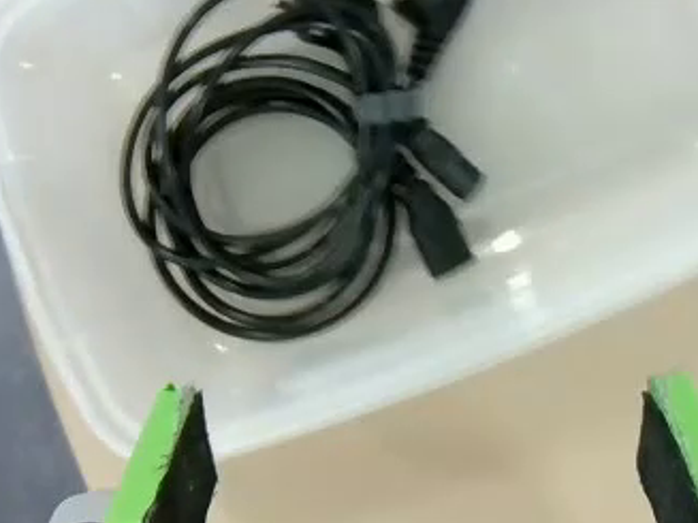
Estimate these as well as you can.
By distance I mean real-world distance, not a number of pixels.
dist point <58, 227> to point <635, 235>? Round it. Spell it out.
twenty-eight centimetres
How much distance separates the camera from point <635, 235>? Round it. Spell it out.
thirty-eight centimetres
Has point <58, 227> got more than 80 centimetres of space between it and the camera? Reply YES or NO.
NO
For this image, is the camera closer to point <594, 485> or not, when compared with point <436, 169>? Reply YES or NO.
NO
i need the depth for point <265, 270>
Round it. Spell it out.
thirty-six centimetres
